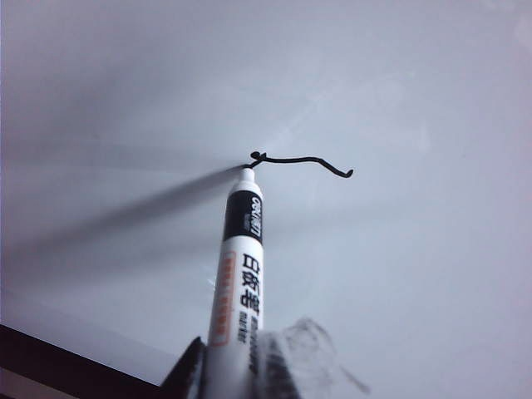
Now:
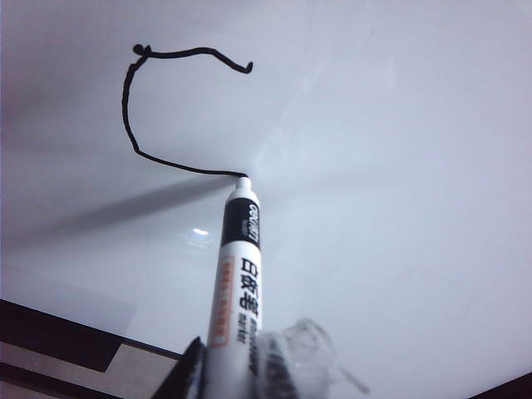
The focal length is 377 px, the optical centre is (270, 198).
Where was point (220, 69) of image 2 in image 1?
[322, 173]
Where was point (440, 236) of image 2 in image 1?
[506, 320]
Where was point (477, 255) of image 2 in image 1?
out of view
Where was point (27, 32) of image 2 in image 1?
[162, 135]
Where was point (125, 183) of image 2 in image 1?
[214, 254]
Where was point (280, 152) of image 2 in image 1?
[363, 239]
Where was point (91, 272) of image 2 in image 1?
[157, 327]
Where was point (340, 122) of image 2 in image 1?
[423, 219]
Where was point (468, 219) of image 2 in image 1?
out of view
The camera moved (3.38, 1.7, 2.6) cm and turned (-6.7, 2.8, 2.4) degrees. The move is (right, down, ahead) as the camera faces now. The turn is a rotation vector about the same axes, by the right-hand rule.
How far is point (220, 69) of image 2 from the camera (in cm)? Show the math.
In image 1: (322, 173)
Lens distortion: small
With the camera's turn undone = (322, 173) rotated by (6.7, -2.8, -2.4) degrees = (302, 127)
Shift in x = 302 − 220 = 82 px
Pixels from centre = 302 − 270 = 32 px
Depth = (focal length × move right − pixels from centre × move ahead) ÷ shift = (377 × 3.38 − 32 × 2.6) ÷ 82 = (1274.26 − 83.2) ÷ 82 = 1191.06 ÷ 82 = 14.5 cm
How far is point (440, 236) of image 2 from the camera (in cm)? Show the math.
In image 1: (506, 320)
Lens distortion: small
With the camera's turn undone = (506, 320) rotated by (6.7, -2.8, -2.4) degrees = (479, 261)
Shift in x = 479 − 440 = 39 px
Pixels from centre = 479 − 270 = 209 px
Depth = (focal length × move right − pixels from centre × move ahead) ÷ shift = (377 × 3.38 − 209 × 2.6) ÷ 39 = (1274.26 − 543.4) ÷ 39 = 730.86 ÷ 39 = 18.7 cm
